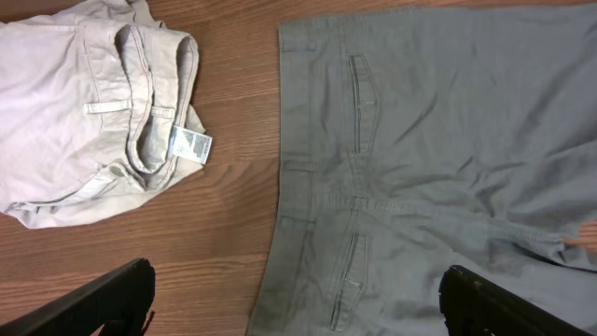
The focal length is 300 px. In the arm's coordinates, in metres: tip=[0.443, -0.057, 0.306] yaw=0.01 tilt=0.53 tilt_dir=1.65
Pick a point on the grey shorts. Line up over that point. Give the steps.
Grey shorts: at (438, 163)
Spot straight below the gripper: (308, 211)
Offset right in the picture ≈ 0.172 m
Offset up in the picture ≈ 0.065 m
Picture right, in the arm's axes = (cos(yaw), sin(yaw)) = (cos(0.01), sin(0.01)) = (1.000, 0.010)
Picture up, in the arm's axes = (-sin(yaw), cos(yaw)) = (-0.010, 1.000)
Move = offset right × picture right + offset up × picture up = 0.172 × (1.000, 0.010) + 0.065 × (-0.010, 1.000) = (0.171, 0.067) m
Target = tip + move = (0.443, -0.057) + (0.171, 0.067) = (0.614, 0.010) m
Distance to move = √(0.171² + 0.067²) = 0.184 m
Lined up before the move (within 0.02 m)? 0.184 ≥ 0.02, so no
